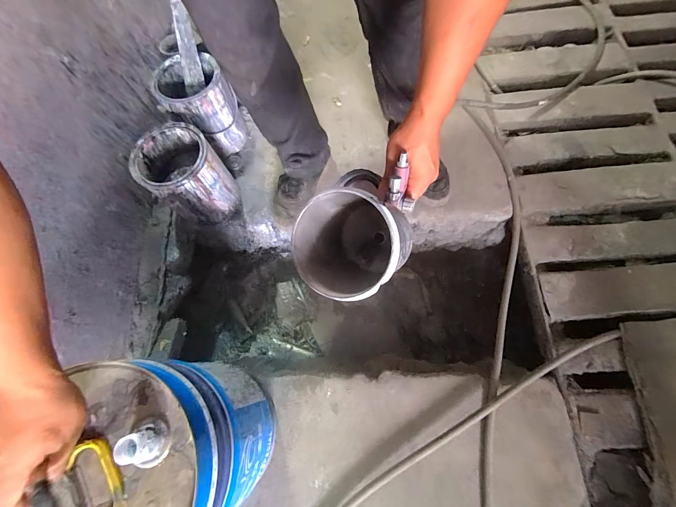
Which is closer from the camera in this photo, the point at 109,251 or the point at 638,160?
the point at 109,251

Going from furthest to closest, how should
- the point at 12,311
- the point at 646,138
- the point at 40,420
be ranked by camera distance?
1. the point at 646,138
2. the point at 40,420
3. the point at 12,311

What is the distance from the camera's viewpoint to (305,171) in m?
0.733

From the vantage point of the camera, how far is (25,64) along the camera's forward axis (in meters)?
0.498

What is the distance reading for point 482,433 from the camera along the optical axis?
1.997ft

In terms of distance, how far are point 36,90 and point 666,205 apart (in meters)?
1.380

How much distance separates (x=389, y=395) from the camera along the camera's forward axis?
651 mm

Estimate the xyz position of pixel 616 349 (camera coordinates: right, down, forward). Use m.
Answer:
(0.635, 0.219, 0.683)

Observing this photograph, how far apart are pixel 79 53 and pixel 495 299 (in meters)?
1.199

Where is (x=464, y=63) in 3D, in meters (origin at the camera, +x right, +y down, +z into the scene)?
(0.140, -0.210, 0.331)

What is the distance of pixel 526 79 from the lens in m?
0.953

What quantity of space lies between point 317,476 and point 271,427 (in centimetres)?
14.2

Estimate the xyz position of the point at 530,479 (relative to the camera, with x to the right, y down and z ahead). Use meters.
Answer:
(0.378, 0.444, 0.587)

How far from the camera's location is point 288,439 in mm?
630

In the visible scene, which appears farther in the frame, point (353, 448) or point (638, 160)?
point (638, 160)

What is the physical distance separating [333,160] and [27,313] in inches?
28.24

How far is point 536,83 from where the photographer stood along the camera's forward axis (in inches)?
36.53

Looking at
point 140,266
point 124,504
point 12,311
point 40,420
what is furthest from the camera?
point 140,266

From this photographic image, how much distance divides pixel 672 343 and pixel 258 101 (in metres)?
1.033

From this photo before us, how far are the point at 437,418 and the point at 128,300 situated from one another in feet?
2.469

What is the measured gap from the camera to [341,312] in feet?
3.021

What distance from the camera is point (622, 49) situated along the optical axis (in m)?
0.904

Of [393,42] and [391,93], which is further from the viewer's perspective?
[391,93]
